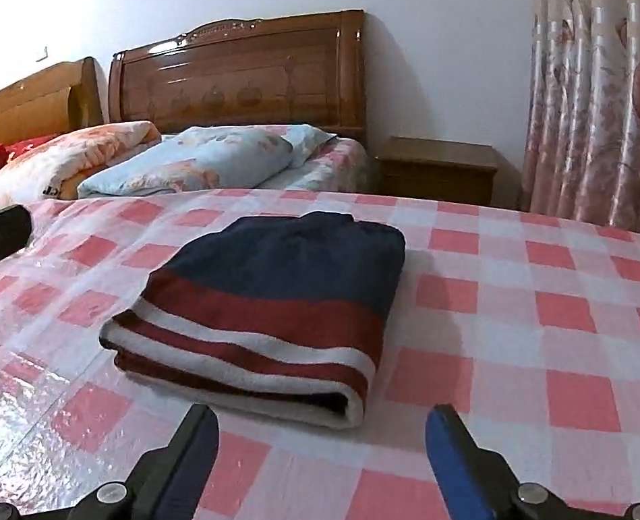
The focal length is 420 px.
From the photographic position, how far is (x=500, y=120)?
65.42 inches

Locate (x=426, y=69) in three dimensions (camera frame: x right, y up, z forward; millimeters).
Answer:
(472, 862, 1684)

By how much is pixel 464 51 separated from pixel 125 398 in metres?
1.836

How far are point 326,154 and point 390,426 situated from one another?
56.42 inches

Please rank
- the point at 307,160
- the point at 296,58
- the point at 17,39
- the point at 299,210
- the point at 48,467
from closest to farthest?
1. the point at 48,467
2. the point at 299,210
3. the point at 307,160
4. the point at 296,58
5. the point at 17,39

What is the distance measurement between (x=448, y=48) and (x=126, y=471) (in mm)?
1883

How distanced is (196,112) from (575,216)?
5.972ft

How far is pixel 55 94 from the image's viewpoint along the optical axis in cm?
222.1

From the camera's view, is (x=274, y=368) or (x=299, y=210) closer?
(x=274, y=368)

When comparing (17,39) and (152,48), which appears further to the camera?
(17,39)

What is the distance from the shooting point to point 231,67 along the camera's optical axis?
1876mm

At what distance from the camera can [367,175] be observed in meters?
1.715

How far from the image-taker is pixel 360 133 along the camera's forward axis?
182.3 centimetres

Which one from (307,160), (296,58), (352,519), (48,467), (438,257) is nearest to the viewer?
(352,519)

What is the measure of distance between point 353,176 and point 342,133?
13.89 inches

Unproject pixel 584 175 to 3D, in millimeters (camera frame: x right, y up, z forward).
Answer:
(620, 214, 821)

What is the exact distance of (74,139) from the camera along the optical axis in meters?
1.335

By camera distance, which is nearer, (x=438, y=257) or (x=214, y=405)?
(x=214, y=405)

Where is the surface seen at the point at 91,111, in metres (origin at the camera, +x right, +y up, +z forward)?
(-1.475, 0.996, 2.283)

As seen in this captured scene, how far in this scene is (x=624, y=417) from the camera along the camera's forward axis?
21.9 centimetres

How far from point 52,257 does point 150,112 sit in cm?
188.2

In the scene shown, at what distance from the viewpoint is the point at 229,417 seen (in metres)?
0.256

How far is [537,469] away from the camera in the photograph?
0.199 meters
